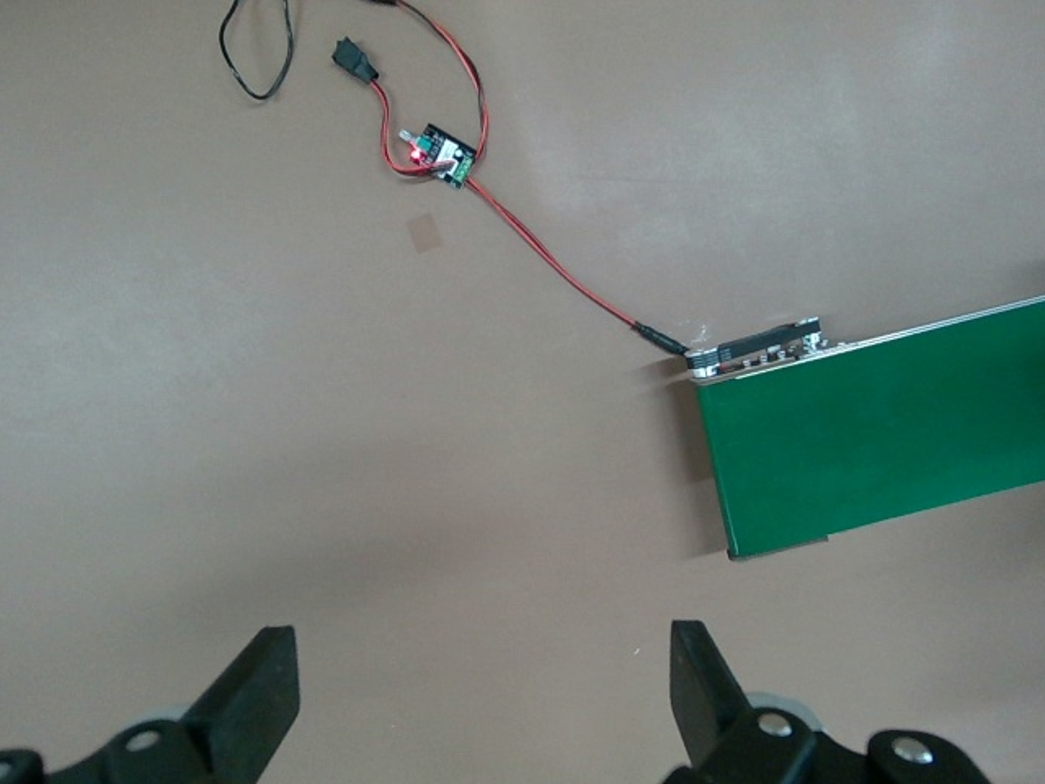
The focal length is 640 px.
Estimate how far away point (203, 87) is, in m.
0.525
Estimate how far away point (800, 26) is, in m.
0.528
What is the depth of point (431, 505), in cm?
58.3
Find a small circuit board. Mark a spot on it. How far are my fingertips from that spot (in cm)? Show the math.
Where the fingertips would meet: at (487, 638), depth ≈ 16.4 cm
Small circuit board: at (436, 147), depth ≈ 52.9 cm
Ahead = object depth − fingertip depth = 52.9 − 16.4 = 36.5 cm
Right of the fingertips ≈ -6.6 cm
Down from the fingertips ≈ -27.3 cm
Total distance = √(ahead² + right² + down²) = √(36.5² + (-6.6)² + (-27.3)²) = 46.1 cm
